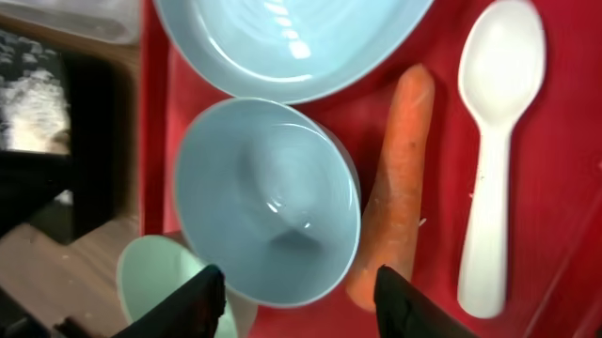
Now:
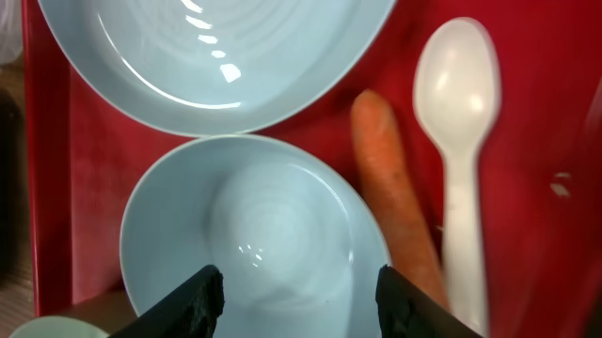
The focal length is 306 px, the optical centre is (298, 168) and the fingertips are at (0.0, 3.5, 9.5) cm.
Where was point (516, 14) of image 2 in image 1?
out of view
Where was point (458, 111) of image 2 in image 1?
[498, 86]
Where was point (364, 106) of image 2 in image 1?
[410, 79]
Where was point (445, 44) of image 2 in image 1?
[492, 21]
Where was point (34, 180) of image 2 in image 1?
[143, 133]
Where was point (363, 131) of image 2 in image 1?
[401, 101]
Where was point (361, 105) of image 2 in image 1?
[408, 78]
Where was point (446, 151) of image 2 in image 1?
[481, 124]
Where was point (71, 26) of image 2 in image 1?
[175, 12]
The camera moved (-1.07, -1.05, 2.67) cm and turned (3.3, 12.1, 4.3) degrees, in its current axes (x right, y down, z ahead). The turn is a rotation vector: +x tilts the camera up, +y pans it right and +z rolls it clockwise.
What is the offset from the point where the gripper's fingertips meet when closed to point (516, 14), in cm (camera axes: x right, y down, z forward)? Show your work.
In image 1: out of view, so can't triangulate
Depth: about 12.9 cm
Right of the camera: about 9.3 cm
Down from the camera: about -6.6 cm
Offset = (right, down, depth) - fingertips = (9.3, -6.6, 12.9) - (0.0, 3.5, 9.5) = (9.3, -10.1, 3.4) cm
Between the fingers? no
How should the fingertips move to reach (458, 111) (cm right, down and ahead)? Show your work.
In image 1: (498, 86)
Lens distortion: small
Without the rotation = (498, 86) rotated by (-3.3, -12.1, -4.3) degrees = (409, 101)
Disparity in x = 409 - 458 = -49 px
Pixels from centre = 409 - 298 = 111 px
Depth = (focal length * move right - pixels from centre * move ahead) / disparity = (306 * (-1.07) - 111 * 2.67) / (-49) = (-327.42 - 296.37) / (-49) = -623.79 / (-49) = 12.7 cm
Right of the camera = (x - centre x) * depth / focal length = (458 - 298) * 12.7 / 306 = 6.6 cm
Down from the camera = (y - centre y) * depth / focal length = (111 - 168) * 12.7 / 306 = -2.4 cm
Offset = (right, down, depth) - fingertips = (6.6, -2.4, 12.7) - (0.0, 3.5, 9.5) = (6.6, -5.9, 3.2) cm
Between the fingers? no
